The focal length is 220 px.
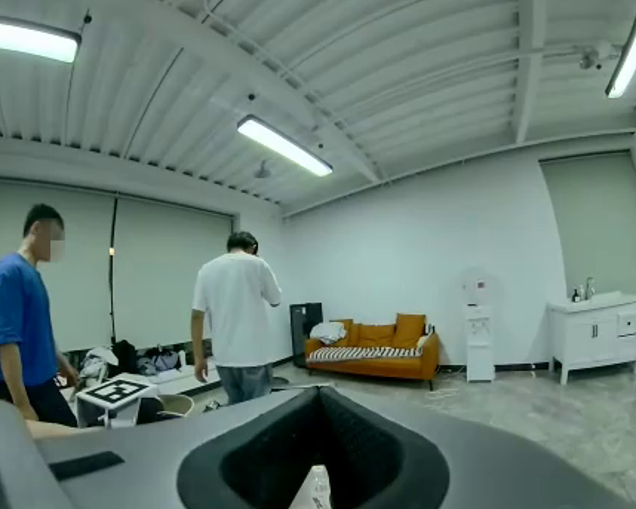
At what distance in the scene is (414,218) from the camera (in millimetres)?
2890

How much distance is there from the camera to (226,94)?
1658 mm

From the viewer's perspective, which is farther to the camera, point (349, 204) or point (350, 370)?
point (349, 204)

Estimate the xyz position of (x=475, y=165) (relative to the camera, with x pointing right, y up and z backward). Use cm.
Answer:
(201.8, 120.2, -248.2)

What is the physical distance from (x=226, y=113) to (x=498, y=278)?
3395 millimetres

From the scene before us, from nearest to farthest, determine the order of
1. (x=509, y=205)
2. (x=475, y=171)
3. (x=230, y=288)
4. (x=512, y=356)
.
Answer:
1. (x=230, y=288)
2. (x=512, y=356)
3. (x=509, y=205)
4. (x=475, y=171)

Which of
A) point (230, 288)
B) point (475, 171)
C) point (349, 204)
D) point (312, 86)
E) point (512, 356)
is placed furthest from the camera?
point (349, 204)

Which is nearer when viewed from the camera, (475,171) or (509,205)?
(509,205)

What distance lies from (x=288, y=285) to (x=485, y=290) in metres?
3.075

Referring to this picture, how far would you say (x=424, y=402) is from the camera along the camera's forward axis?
5.683 feet

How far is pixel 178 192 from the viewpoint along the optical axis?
8.746 ft

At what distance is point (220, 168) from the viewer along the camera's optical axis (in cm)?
278.3

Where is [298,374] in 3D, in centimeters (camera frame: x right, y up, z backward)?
(-28.9, -173.3, -295.3)

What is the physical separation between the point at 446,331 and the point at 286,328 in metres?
2.553

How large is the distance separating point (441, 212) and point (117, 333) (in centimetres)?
419.5

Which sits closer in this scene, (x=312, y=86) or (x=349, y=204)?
(x=312, y=86)

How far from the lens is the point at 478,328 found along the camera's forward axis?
203.2cm

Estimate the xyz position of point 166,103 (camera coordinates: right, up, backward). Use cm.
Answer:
(-131.0, 134.9, -157.7)

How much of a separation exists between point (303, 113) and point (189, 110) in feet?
3.424

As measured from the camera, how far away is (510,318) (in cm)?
203.9

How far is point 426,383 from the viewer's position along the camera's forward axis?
214.3cm

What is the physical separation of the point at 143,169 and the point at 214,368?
106.21 inches

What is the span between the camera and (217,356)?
117.9cm
